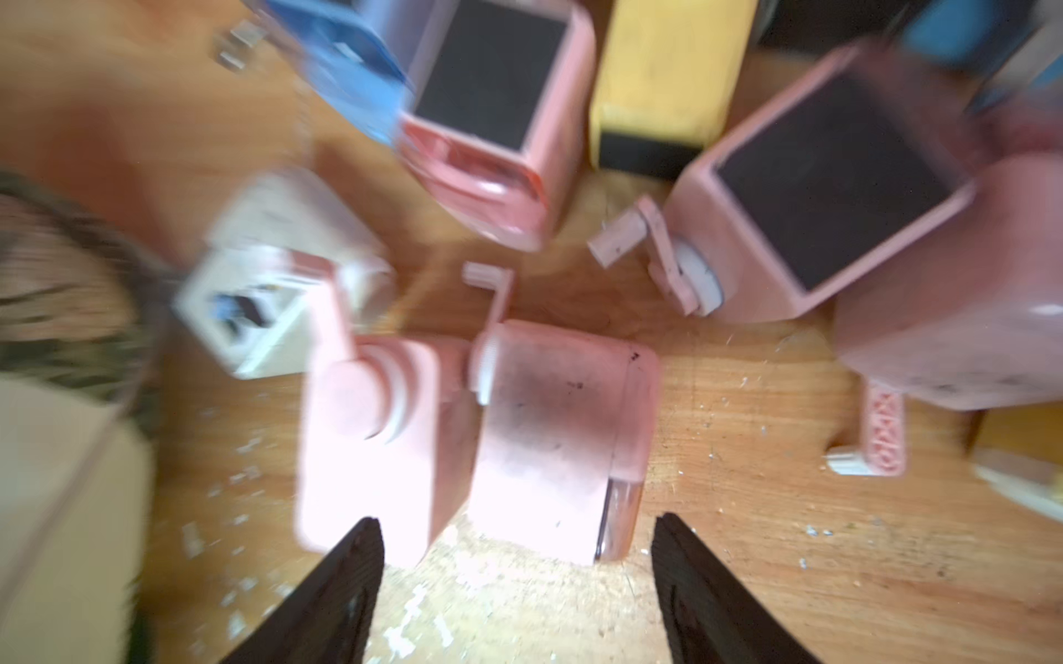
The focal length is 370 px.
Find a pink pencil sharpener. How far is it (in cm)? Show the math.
Pixel: (843, 171)
Endpoints: (736, 127), (855, 279)
Size in pixels = sqrt((855 - 736)^2 + (279 - 127)^2) = 193 px
Real size: about 5.3 cm
Depth = focal length * real size / size in pixels = 370 * 5.3 / 193 = 10.2 cm
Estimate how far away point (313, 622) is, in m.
0.07
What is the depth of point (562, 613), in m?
0.19
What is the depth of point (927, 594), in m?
0.16
